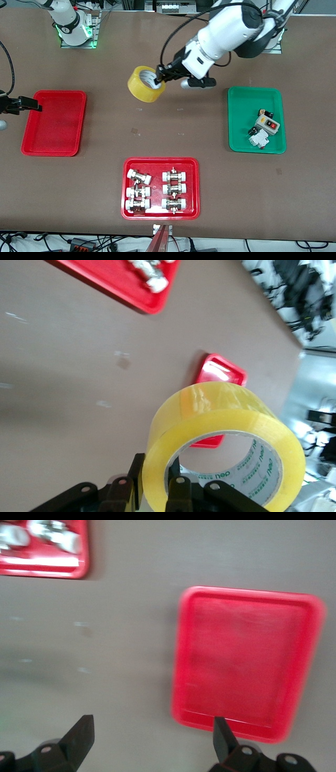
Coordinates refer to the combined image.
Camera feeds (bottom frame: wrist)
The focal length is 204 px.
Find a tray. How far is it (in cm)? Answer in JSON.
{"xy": [247, 661], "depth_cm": 45.1}
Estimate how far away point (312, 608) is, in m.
0.37
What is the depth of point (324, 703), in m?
0.44
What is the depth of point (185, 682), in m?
0.50
